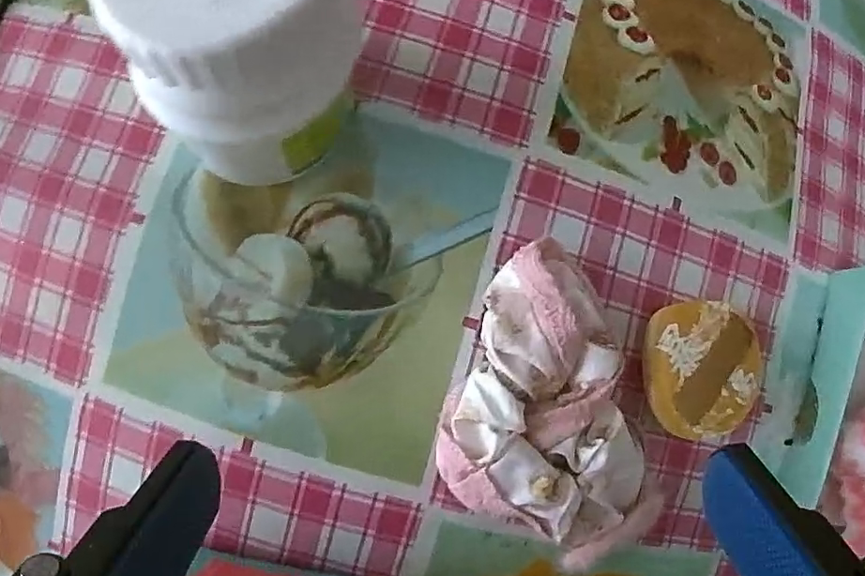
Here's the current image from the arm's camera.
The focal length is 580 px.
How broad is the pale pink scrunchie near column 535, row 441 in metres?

0.056 metres

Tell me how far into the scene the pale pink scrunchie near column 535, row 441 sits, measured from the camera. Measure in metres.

0.170 metres

